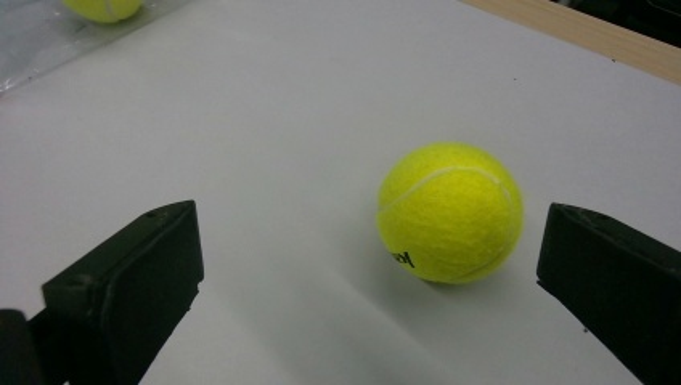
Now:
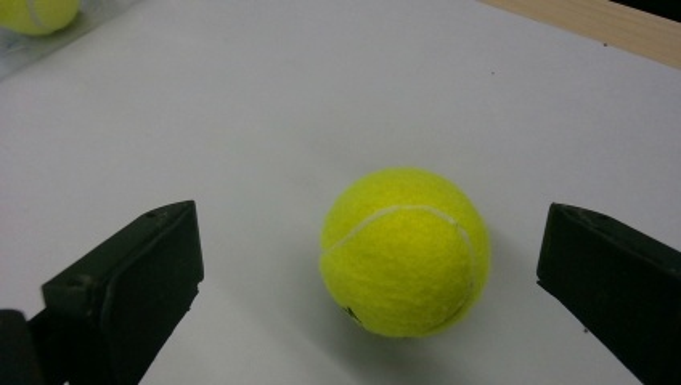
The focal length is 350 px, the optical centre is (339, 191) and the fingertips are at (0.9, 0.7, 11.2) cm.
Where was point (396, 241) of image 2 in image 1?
[453, 193]
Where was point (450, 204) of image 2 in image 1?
[494, 169]
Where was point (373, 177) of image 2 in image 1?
[429, 146]
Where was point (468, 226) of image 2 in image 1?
[508, 187]
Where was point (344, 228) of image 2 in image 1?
[406, 185]
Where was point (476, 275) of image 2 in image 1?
[514, 226]
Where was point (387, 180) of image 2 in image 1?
[442, 148]
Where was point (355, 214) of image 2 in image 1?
[417, 173]
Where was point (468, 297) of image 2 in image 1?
[506, 246]
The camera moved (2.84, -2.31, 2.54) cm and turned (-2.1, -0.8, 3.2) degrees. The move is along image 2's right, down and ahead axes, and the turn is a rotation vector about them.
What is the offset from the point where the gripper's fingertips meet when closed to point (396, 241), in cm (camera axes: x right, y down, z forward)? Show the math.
In image 1: (453, 193)
Lens distortion: small
Corrected for the turn = (453, 193) rotated by (2.1, 0.8, -3.2) degrees = (458, 174)
Parallax in y = 174 - 241 = -67 px
Pixels from centre = 174 - 191 = -17 px
Depth = (focal length * move down - pixels from centre * move ahead) / parallax = (350 * (-2.31) - (-17) * 2.54) / (-67) = (-808.5 - (-43.18)) / (-67) = -765.32 / (-67) = 11.4 cm
Right of the camera = (x - centre x) * depth / focal length = (396 - 339) * 11.4 / 350 = 1.9 cm
Down from the camera = (y - centre y) * depth / focal length = (241 - 191) * 11.4 / 350 = 1.6 cm
From the fingertips = (right, down, depth) - fingertips = (1.9, 1.6, 11.4) - (0.9, 0.7, 11.2) = (1.0, 0.9, 0.2) cm
Between the fingers? yes
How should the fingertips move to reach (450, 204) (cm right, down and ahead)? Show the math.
In image 1: (494, 169)
Lens distortion: small
Corrected for the turn = (494, 169) rotated by (2.1, 0.8, -3.2) degrees = (499, 147)
Parallax in y = 147 - 204 = -57 px
Pixels from centre = 147 - 191 = -44 px
Depth = (focal length * move down - pixels from centre * move ahead) / parallax = (350 * (-2.31) - (-44) * 2.54) / (-57) = (-808.5 - (-111.76)) / (-57) = -696.74 / (-57) = 12.2 cm
Right of the camera = (x - centre x) * depth / focal length = (450 - 339) * 12.2 / 350 = 3.9 cm
Down from the camera = (y - centre y) * depth / focal length = (204 - 191) * 12.2 / 350 = 0.5 cm
From the fingertips = (right, down, depth) - fingertips = (3.9, 0.5, 12.2) - (0.9, 0.7, 11.2) = (3.0, -0.2, 1.0) cm
Between the fingers? maybe
